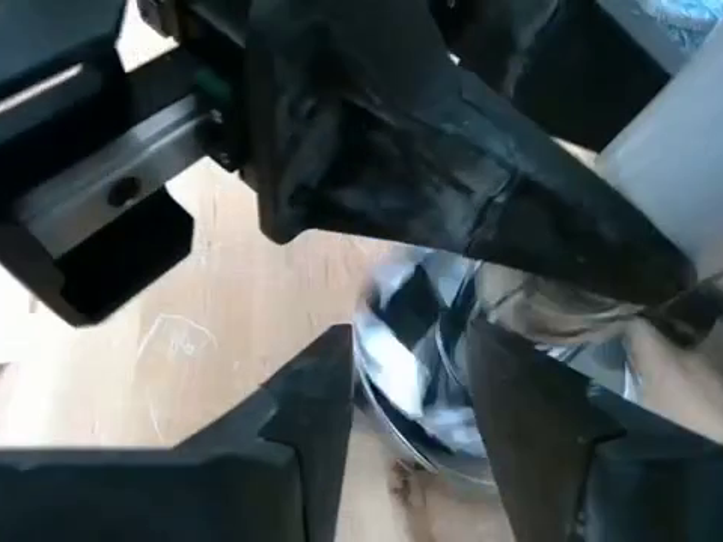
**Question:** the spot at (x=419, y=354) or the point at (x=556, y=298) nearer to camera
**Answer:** the point at (x=556, y=298)

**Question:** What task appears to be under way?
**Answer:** The gripper appears to be handling items in or around a round, shiny metallic container, although motion blur obscures the details.

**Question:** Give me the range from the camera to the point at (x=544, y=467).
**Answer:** about 0.071 m

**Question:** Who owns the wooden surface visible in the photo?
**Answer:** The photo does not show who owns the wooden surface, so that cannot be determined.

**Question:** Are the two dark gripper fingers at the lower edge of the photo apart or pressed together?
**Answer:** The two dark gripper fingers are apart, with a gap between them.

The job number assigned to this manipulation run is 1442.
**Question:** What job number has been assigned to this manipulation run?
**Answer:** The assigned job number is 1442.

